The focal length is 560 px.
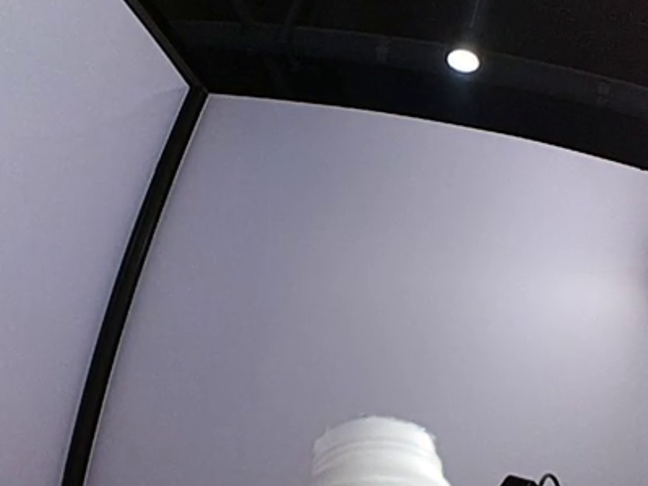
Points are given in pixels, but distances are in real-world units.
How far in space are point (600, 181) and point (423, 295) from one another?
34.6cm

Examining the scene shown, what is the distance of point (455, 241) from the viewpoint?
2.807 feet

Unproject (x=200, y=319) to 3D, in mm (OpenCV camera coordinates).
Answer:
(-211, 128, 930)

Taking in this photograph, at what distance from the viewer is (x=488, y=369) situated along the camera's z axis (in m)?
0.784

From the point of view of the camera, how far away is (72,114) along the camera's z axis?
2.594ft

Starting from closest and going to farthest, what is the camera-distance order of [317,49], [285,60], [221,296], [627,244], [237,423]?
[627,244] → [237,423] → [221,296] → [317,49] → [285,60]

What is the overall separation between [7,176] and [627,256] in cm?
92.3

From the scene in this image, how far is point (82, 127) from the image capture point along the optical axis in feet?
2.678

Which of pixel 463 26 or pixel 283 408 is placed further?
pixel 463 26

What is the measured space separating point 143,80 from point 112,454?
0.662 meters

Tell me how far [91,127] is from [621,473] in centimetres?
97.6

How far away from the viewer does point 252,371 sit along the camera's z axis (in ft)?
2.877

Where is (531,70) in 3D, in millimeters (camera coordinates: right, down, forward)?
(982, -844, 2471)

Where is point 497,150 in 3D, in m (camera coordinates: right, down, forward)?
(0.284, -0.156, 0.883)

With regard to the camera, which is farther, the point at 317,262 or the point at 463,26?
the point at 463,26

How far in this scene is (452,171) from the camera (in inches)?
35.11

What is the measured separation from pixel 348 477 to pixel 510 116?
10.081ft

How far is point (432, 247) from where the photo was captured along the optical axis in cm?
86.2

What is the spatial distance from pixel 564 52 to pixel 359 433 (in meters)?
3.028

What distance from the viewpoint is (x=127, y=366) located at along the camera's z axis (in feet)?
3.091

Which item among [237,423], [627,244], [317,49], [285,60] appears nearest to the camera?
[627,244]

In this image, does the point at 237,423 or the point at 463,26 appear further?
the point at 463,26

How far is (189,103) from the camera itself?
106.2cm
